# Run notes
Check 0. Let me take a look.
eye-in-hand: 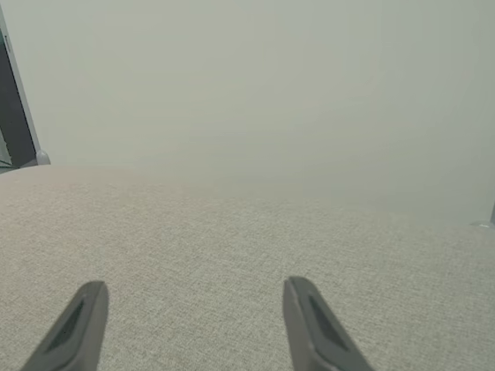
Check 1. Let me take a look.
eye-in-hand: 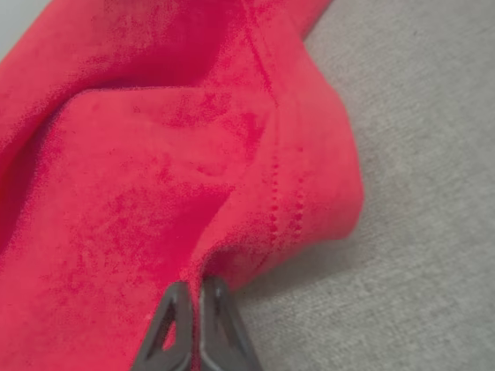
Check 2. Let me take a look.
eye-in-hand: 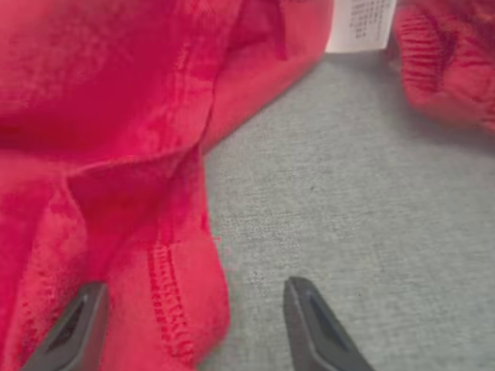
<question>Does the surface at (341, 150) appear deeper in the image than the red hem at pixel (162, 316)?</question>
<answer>Yes</answer>
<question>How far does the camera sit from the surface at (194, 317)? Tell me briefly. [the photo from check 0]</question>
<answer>That's 9.2 in.</answer>
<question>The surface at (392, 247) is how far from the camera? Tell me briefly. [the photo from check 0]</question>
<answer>Depth: 12.2 in.</answer>
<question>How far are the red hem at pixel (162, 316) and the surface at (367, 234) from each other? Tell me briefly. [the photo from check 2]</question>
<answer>Approximately 2.6 in.</answer>
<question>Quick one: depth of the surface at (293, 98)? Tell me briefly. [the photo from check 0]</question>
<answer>Depth: 27.4 in.</answer>
